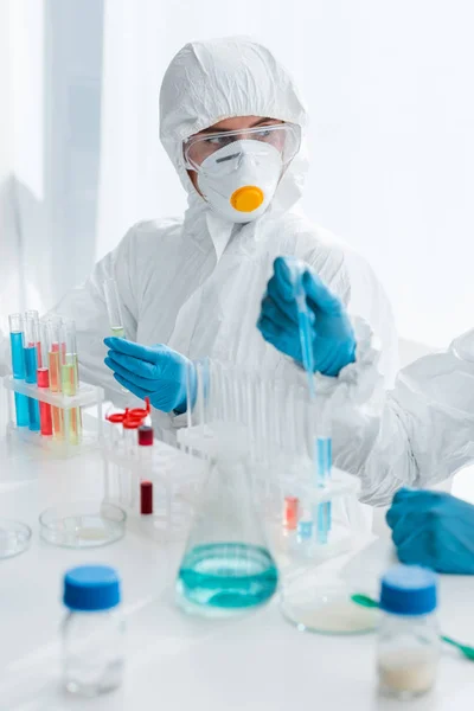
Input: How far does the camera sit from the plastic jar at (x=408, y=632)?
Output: 1.21 m
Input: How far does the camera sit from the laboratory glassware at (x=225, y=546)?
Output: 1.32 m
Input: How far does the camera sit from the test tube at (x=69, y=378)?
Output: 1.72 m
